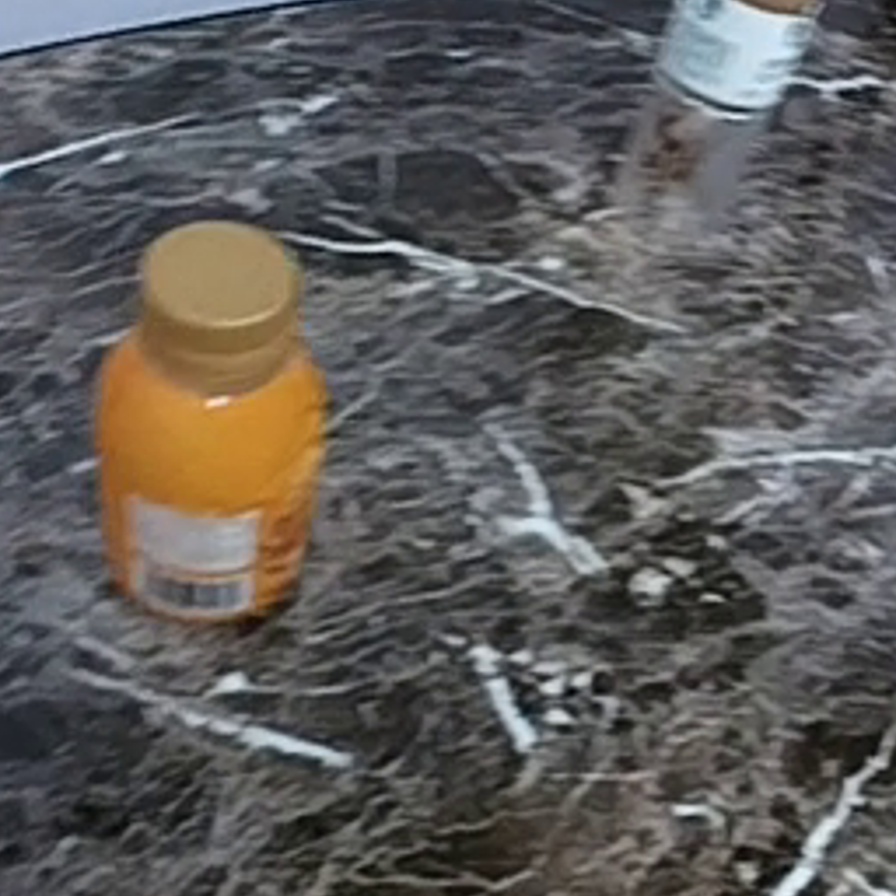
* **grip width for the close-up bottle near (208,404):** 6.0 cm
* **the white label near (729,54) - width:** 5.4 cm
